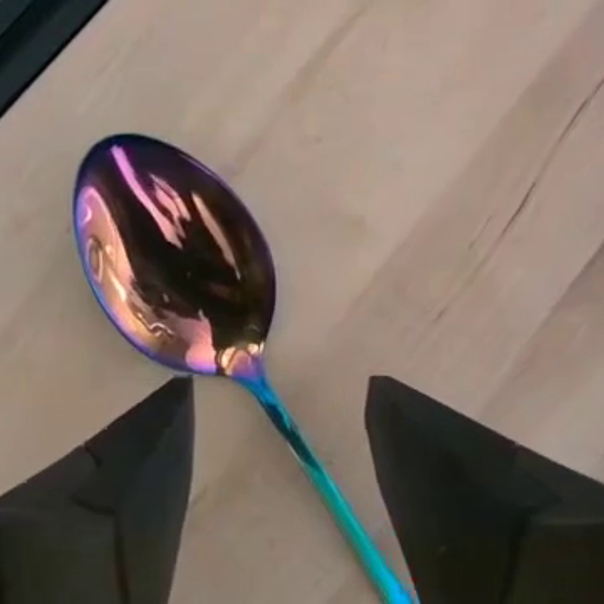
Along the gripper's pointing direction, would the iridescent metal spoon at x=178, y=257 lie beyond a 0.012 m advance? Yes
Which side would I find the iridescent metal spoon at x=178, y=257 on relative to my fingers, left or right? Left
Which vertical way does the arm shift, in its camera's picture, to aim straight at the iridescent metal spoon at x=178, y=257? Up
